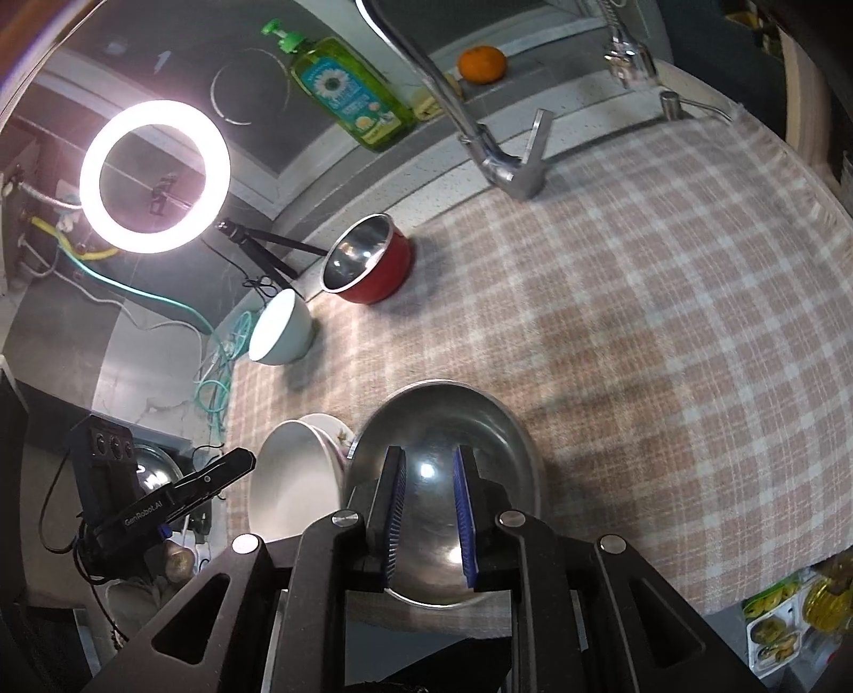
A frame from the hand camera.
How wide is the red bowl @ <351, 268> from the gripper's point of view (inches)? 3.7 in.
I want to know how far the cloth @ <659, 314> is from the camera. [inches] 7.9 in.
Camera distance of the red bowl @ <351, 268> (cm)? 38.0 cm.
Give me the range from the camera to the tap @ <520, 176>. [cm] 26.9 cm.
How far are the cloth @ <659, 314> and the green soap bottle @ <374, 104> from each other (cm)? 42.8 cm.
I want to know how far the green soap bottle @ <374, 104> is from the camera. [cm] 33.9 cm.
